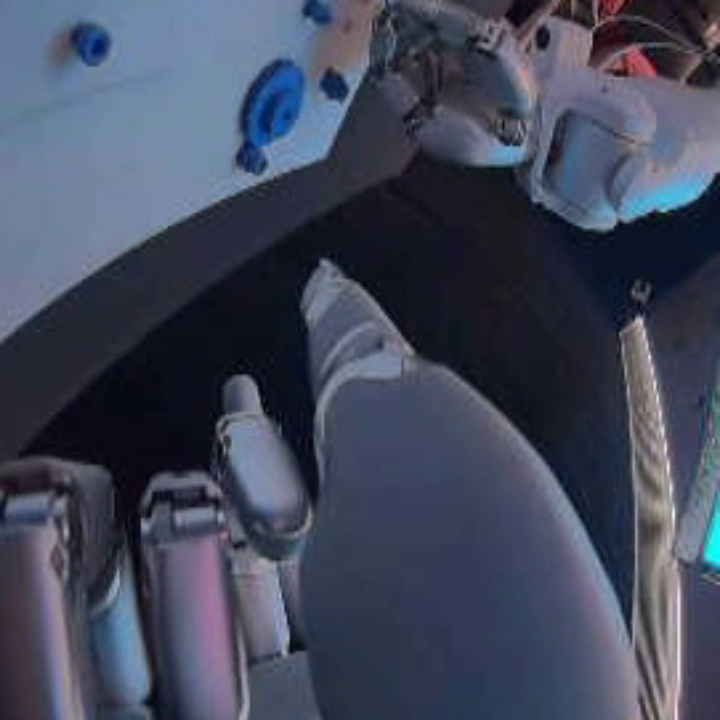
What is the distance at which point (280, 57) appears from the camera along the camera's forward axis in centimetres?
23.9

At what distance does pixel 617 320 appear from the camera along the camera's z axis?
2.257 meters

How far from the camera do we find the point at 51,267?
17.0 centimetres

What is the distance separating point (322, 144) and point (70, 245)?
0.302 metres

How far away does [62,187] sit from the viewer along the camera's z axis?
147mm

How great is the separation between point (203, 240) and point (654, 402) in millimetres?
2277

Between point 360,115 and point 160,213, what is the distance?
0.290 m

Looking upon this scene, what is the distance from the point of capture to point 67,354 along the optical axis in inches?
9.10

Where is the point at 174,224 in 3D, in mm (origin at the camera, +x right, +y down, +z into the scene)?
(-153, -95, 271)

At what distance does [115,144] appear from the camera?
16.5 cm

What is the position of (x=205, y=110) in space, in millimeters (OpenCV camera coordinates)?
(-101, -140, 213)

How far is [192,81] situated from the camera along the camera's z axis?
0.608 feet

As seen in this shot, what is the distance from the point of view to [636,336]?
6.843 ft

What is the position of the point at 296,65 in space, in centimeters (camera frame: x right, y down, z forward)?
(-4.8, -18.9, 25.1)

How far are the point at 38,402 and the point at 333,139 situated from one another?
1.253ft

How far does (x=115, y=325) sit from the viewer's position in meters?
0.275
